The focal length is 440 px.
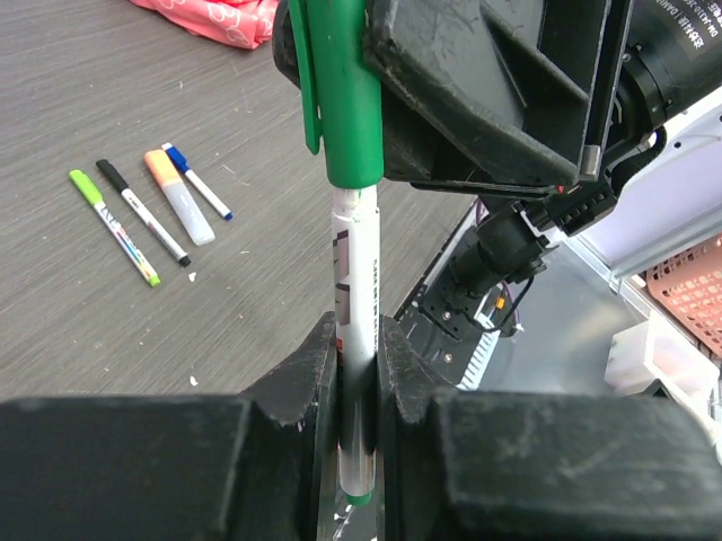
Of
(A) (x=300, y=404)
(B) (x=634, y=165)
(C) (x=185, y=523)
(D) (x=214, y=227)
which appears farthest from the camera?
(D) (x=214, y=227)

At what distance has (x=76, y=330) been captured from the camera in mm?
372

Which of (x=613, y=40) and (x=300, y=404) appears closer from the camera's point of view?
(x=300, y=404)

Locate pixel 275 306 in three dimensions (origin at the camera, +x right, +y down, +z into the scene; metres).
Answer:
(-0.091, 0.036, 0.471)

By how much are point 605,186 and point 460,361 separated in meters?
0.342

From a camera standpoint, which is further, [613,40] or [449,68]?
[613,40]

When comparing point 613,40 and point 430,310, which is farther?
point 430,310

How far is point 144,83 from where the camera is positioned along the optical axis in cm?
52.8

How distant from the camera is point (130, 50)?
54.1 cm

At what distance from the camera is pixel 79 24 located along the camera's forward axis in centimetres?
52.4

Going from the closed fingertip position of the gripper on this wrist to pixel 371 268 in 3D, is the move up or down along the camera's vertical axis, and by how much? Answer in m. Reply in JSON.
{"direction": "up", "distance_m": 0.018}

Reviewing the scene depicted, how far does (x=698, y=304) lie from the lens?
0.793 metres

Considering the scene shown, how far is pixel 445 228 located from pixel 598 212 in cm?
40.4

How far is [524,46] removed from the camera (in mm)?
96

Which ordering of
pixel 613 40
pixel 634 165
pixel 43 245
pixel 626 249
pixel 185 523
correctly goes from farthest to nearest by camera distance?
pixel 626 249 → pixel 43 245 → pixel 634 165 → pixel 613 40 → pixel 185 523

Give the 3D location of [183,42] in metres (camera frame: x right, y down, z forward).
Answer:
(-0.240, -0.311, 0.590)

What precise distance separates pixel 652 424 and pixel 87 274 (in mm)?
454

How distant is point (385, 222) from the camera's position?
0.608 metres

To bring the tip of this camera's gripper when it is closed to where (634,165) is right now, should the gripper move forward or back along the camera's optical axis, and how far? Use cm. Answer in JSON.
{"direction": "forward", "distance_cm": 8.9}

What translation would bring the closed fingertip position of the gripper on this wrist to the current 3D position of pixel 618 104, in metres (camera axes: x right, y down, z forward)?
(0.115, -0.091, 0.042)

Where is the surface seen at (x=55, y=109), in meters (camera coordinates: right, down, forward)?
(-0.321, -0.171, 0.459)

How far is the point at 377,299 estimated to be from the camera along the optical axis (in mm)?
103

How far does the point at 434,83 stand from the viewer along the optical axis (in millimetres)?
74

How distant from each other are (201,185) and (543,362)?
0.506 m

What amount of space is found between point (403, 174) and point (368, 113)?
0.210 ft

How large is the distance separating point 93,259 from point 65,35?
300 mm

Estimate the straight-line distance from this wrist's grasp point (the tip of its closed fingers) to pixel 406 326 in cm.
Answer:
39.5
